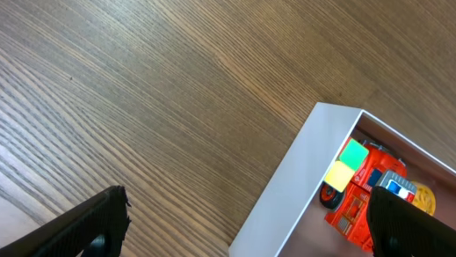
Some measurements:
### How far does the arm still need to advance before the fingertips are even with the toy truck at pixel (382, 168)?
160 millimetres.

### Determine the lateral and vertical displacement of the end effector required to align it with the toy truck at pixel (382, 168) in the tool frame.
137 millimetres to the right; 120 millimetres down.

